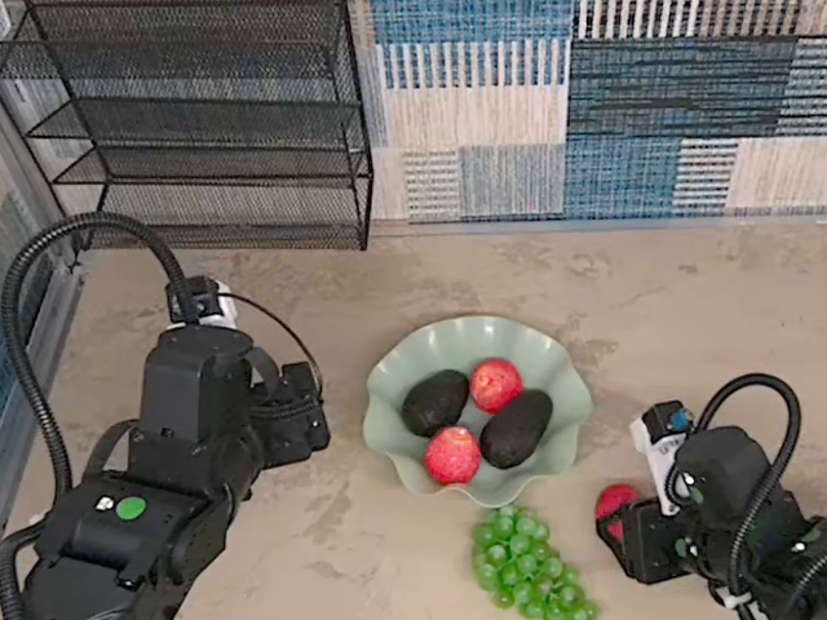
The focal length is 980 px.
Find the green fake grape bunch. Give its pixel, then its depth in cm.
(514, 558), 90.4 cm
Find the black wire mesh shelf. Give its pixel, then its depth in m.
(166, 101), 1.126 m
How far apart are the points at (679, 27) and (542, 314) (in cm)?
35.3
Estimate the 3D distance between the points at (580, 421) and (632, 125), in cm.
39.5
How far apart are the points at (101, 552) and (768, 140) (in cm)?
92.5
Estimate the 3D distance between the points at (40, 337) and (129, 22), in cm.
40.5
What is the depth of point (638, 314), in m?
1.151
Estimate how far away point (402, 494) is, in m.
0.937
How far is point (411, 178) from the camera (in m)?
1.215
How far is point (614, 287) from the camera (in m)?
1.184
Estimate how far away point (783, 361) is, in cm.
112.0
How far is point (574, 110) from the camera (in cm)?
114.9
